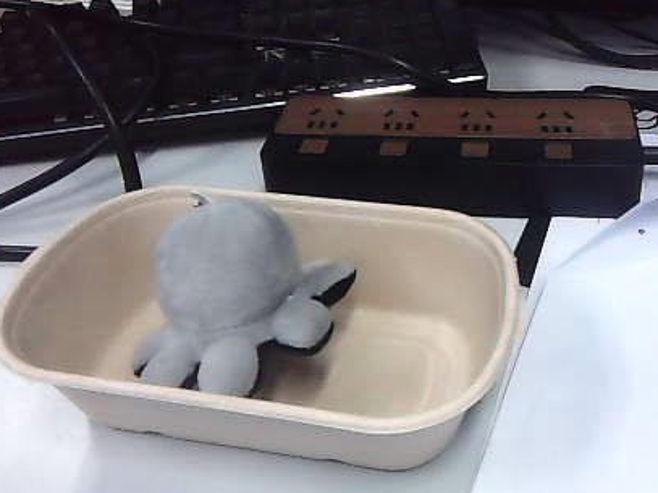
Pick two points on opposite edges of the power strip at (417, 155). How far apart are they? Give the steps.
Physical size ≈ 19.2 cm
Endpoints: (261, 155), (641, 155)
Apparent size = 641 - 261 = 380 px
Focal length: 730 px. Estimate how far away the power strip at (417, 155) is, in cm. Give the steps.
Depth = focal length · physical size / apparent size = 730 · 19.2 / 380 = 36.9 cm
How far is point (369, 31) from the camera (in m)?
0.458
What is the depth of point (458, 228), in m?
0.299
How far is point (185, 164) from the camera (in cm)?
42.5
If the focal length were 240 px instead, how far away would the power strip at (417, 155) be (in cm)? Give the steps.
Depth = focal length · physical size / apparent size = 240 · 19.2 / 380 = 12.1 cm
